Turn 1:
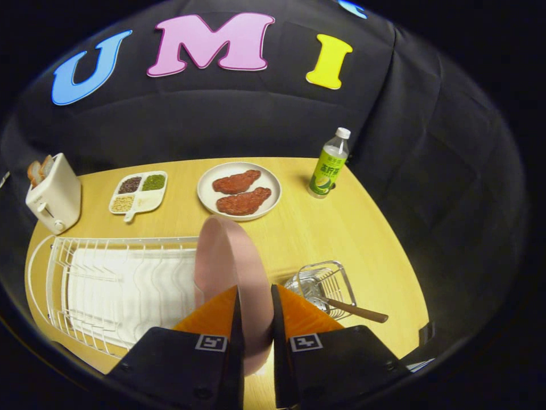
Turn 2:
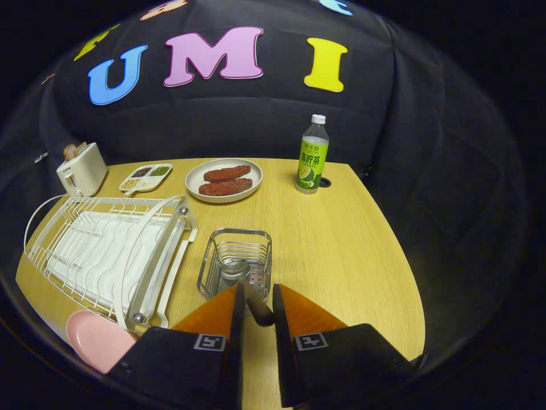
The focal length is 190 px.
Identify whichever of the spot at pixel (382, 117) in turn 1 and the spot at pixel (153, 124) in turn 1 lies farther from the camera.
the spot at pixel (382, 117) in turn 1
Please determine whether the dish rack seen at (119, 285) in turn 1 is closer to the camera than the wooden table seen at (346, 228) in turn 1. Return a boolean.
true
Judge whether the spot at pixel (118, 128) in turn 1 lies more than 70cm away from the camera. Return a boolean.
false
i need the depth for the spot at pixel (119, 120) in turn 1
about 35.0cm
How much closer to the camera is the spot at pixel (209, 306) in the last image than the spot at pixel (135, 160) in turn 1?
38.8cm
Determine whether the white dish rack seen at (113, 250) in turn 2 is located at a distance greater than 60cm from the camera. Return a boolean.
false
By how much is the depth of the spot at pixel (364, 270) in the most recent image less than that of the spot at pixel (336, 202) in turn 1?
20.8cm
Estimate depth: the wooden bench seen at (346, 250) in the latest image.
about 31.2cm
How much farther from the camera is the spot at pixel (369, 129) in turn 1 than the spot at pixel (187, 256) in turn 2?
48.4cm
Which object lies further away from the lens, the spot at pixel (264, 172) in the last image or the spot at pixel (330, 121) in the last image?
the spot at pixel (330, 121) in the last image
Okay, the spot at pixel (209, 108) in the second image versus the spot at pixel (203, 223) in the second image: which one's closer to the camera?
the spot at pixel (203, 223) in the second image
